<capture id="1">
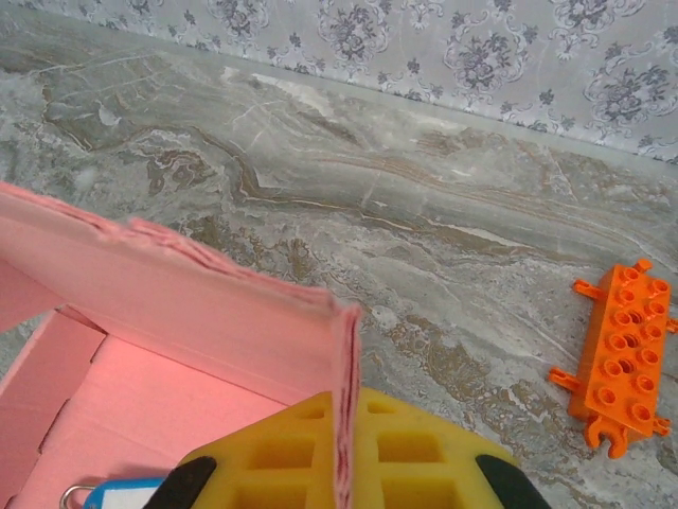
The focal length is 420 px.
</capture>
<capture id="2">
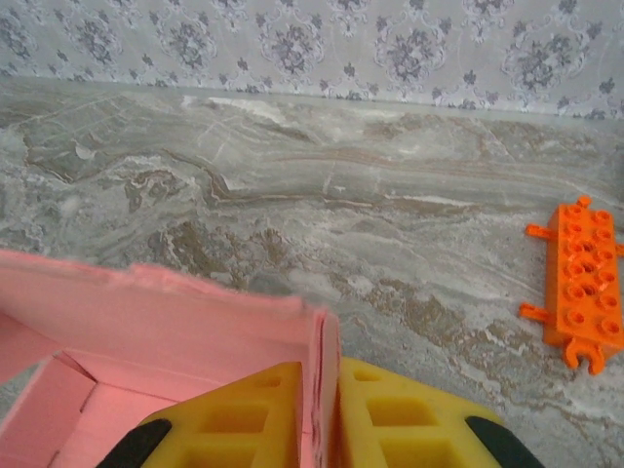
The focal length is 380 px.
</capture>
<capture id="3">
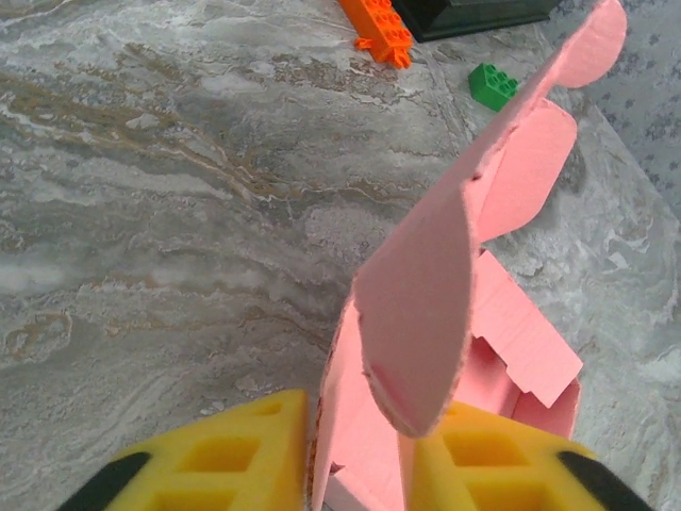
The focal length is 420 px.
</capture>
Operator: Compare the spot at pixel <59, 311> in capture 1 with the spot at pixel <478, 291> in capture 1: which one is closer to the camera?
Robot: the spot at pixel <59, 311> in capture 1
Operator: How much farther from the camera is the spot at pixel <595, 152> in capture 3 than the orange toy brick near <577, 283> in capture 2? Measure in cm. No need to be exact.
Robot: 30 cm
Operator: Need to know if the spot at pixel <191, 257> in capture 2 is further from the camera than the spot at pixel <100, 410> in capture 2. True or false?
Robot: true
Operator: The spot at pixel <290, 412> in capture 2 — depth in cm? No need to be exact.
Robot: 7 cm
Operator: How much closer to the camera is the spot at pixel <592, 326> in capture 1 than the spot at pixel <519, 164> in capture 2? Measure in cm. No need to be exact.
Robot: 7 cm
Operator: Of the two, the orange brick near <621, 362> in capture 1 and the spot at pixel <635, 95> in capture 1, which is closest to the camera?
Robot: the orange brick near <621, 362> in capture 1
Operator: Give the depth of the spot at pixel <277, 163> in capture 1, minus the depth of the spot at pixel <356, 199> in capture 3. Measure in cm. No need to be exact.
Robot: 5 cm
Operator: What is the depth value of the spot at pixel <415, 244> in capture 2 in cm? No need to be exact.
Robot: 27 cm
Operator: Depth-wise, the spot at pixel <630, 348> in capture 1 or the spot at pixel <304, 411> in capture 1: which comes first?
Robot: the spot at pixel <304, 411> in capture 1
